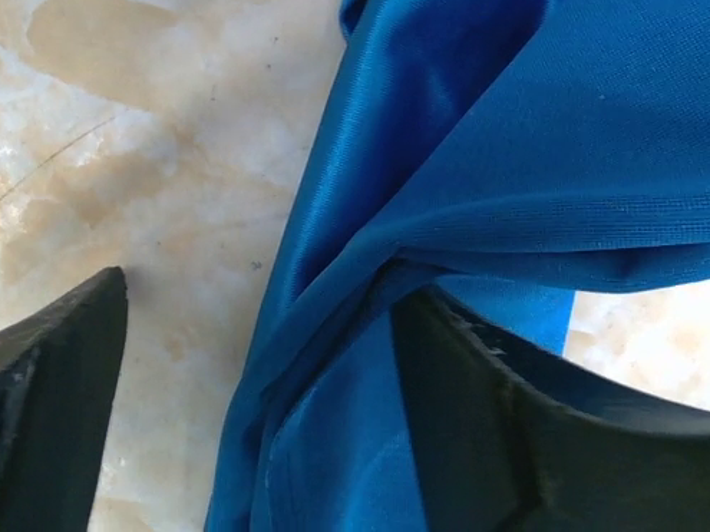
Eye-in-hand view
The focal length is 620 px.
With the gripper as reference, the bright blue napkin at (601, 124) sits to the right.
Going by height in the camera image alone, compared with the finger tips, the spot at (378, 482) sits lower.
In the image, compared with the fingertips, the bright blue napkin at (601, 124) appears higher.
